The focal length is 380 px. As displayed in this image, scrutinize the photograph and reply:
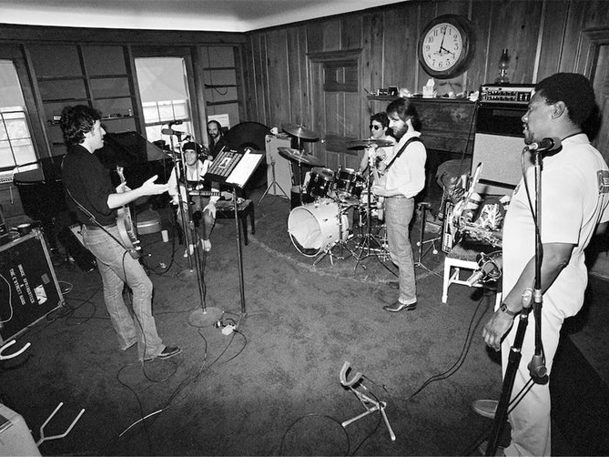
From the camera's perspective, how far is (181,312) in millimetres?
3784

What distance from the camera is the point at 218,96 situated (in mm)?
8235

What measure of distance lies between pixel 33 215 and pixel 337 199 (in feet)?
12.0

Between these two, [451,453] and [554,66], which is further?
[554,66]

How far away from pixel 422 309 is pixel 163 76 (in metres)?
6.79

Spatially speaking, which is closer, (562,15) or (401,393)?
(401,393)

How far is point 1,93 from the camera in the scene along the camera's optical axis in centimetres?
606

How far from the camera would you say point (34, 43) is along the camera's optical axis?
606cm

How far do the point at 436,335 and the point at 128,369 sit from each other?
2583 mm

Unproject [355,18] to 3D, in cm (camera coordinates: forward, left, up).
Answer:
(581, -79, 324)

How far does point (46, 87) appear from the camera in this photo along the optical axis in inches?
252

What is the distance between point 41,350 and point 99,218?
1.58 m

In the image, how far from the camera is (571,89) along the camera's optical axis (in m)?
1.61

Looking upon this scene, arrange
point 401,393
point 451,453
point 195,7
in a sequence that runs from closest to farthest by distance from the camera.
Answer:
point 451,453 < point 401,393 < point 195,7

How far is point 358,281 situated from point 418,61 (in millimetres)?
3160

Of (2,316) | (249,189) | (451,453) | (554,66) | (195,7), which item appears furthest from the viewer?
(249,189)

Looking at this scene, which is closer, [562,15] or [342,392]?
[342,392]

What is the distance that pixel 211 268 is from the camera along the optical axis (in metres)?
4.67

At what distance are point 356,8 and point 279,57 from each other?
2.06 meters

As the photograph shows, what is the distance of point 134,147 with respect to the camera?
5.71 meters

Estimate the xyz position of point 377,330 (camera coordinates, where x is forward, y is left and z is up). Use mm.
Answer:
(3399, -657, -916)

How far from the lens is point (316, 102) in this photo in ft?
22.7

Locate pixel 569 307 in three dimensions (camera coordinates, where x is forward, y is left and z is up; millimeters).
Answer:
(1789, -1264, -376)
